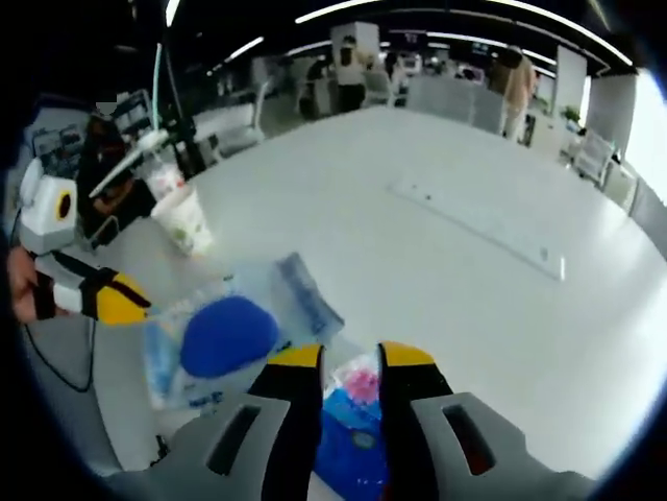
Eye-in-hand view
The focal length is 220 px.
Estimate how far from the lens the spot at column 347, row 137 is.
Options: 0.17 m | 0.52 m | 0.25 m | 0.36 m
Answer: 0.52 m
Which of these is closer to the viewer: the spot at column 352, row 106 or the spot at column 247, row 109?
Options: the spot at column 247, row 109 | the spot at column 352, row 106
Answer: the spot at column 247, row 109
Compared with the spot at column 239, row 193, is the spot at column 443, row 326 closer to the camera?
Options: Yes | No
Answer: Yes
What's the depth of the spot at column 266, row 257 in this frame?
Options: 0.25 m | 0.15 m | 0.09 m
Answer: 0.25 m
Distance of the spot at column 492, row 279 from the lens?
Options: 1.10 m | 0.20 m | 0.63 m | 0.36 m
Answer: 0.20 m
